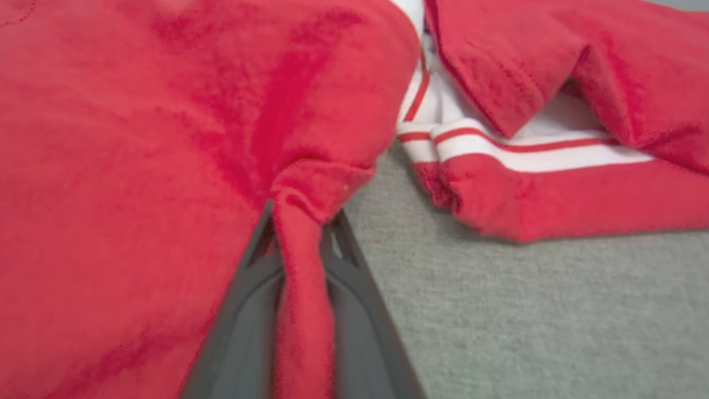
Operator: Which one's further back, the spot at (453,302) or the spot at (466,43)?
Robot: the spot at (466,43)
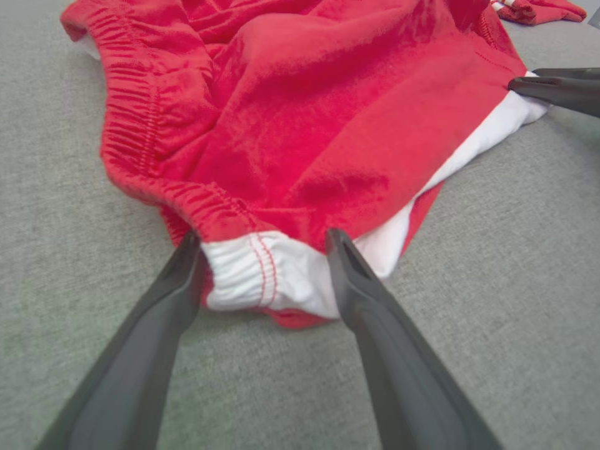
Operator: Which one's further back, the spot at (455,15) or the spot at (219,21)?
Robot: the spot at (455,15)
